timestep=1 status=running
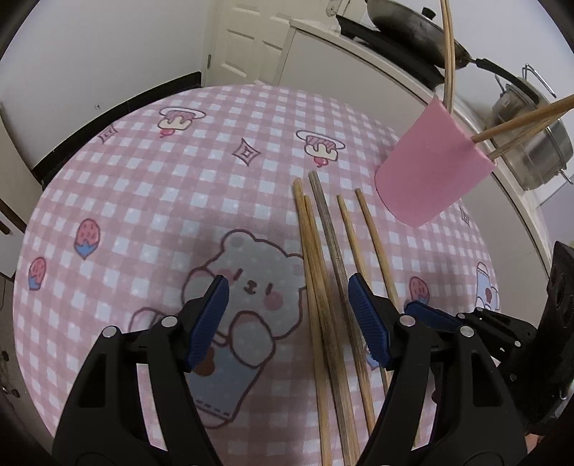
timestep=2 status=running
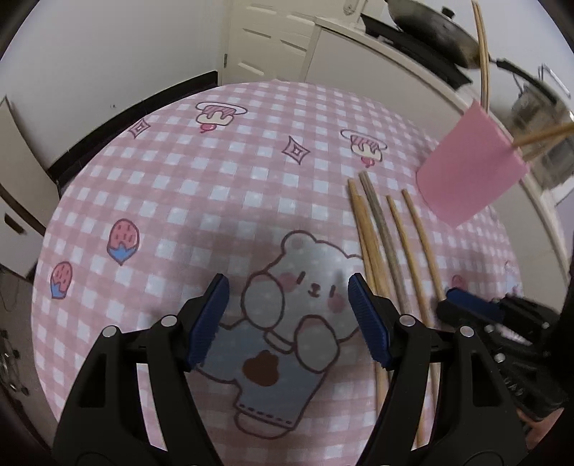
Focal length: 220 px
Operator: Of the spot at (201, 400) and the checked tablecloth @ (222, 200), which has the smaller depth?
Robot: The spot at (201, 400) is nearer the lens.
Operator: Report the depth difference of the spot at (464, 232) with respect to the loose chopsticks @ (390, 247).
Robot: Roughly 3.5 cm.
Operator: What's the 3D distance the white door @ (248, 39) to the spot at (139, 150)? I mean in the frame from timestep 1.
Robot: It comes to 122.3 cm.
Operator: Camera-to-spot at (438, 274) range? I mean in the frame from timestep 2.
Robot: I'd say 15.5 cm.
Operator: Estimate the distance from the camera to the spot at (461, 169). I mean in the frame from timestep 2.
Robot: Depth: 14.6 cm.
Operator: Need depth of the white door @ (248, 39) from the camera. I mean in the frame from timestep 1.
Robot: Estimated at 91.8 cm.
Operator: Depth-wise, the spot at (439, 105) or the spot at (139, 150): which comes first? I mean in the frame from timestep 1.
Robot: The spot at (439, 105), by the look of it.
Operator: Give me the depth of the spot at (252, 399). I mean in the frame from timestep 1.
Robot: That's 10.0 cm.
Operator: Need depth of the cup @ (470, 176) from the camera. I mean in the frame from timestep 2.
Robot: Its depth is about 14.0 cm.
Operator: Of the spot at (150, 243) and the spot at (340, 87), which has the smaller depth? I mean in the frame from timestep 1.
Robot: Should be the spot at (150, 243).
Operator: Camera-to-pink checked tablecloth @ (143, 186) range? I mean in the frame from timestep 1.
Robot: The camera is 14.6 cm from the pink checked tablecloth @ (143, 186).
